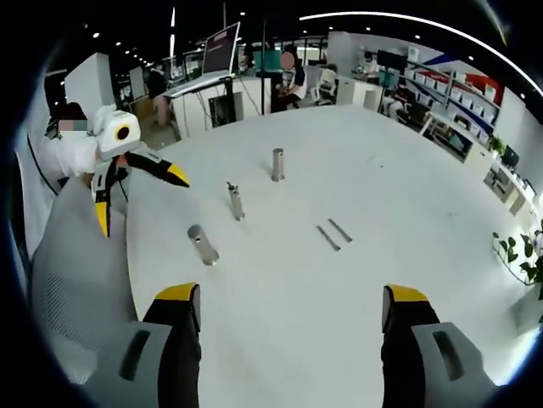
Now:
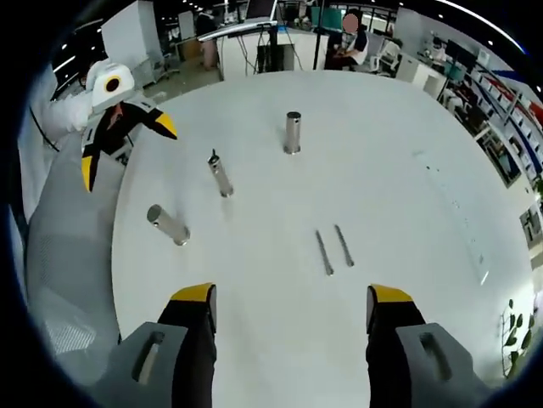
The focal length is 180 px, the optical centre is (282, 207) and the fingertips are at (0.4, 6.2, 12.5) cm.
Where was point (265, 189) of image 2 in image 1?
[269, 208]
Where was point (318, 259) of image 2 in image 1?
[325, 243]
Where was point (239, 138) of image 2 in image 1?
[234, 177]
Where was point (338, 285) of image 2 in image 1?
[346, 256]
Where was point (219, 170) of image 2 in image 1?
[238, 195]
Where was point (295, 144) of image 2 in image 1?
[280, 173]
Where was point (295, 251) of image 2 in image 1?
[307, 242]
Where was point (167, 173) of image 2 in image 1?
[177, 215]
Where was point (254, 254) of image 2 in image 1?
[278, 253]
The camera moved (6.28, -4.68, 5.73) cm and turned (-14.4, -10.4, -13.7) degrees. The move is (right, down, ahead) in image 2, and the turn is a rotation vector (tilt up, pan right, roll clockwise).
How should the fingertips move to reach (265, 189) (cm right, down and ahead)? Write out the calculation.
Match in image 1: (269, 208)
Lens distortion: small
Without the rotation = (269, 208) rotated by (14.4, 10.4, 13.7) degrees = (307, 163)
Disparity in x = 307 - 265 = 42 px
Pixels from centre = 307 - 282 = 25 px
Depth = (focal length · move right - pixels from centre · move ahead) / disparity = (180 · 6.28 - 25 · 5.73) / 42 = (1130.4 - 143.25) / 42 = 987.15 / 42 = 23.5 cm
Right of the camera = (x - centre x) · depth / focal length = (265 - 282) · 23.5 / 180 = -2.2 cm
Down from the camera = (y - centre y) · depth / focal length = (189 - 207) · 23.5 / 180 = -2.4 cm
Offset = (right, down, depth) - fingertips = (-2.2, -2.4, 23.5) - (0.4, 6.2, 12.5) = (-2.6, -8.6, 11.0) cm
Is that point where the fingertips would close? no
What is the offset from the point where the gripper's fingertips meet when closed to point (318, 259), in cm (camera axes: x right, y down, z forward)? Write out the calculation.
Match in image 1: (325, 243)
Lens distortion: small
Without the rotation = (325, 243) rotated by (14.4, 10.4, 13.7) degrees = (355, 212)
Disparity in y = 212 - 259 = -47 px
Pixels from centre = 212 - 207 = 5 px
Depth = (focal length · move down - pixels from centre · move ahead) / disparity = (180 · (-4.68) - 5 · 5.73) / (-47) = (-842.4 - 28.65) / (-47) = -871.05 / (-47) = 18.5 cm
Right of the camera ≈ 3.8 cm
Down from the camera ≈ 5.6 cm
Offset = (right, down, depth) - fingertips = (3.8, 5.6, 18.5) - (0.4, 6.2, 12.5) = (3.4, -0.6, 6.0) cm
Is that point where the fingertips would close? no
